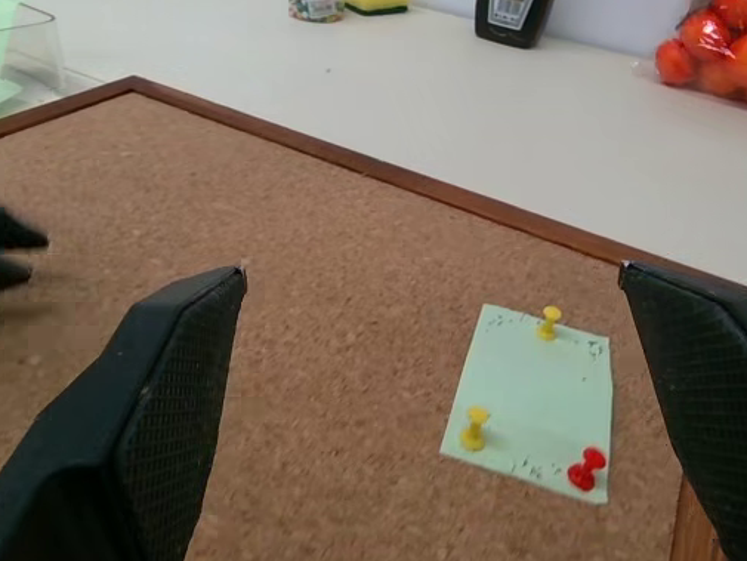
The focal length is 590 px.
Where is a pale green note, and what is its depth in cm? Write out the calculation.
Position in the image: (531, 394)
Edge pixels: (461, 372), (611, 417)
Span in pixels = √((611 - 461)² + (417 - 372)²) = 157 px
Physical span ≈ 5.2 cm
Depth = focal length · physical span / span in pixels = 590 · 5.2 / 157 = 19.5 cm
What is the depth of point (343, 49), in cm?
55.4
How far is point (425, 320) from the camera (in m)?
0.23
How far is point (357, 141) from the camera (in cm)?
39.2
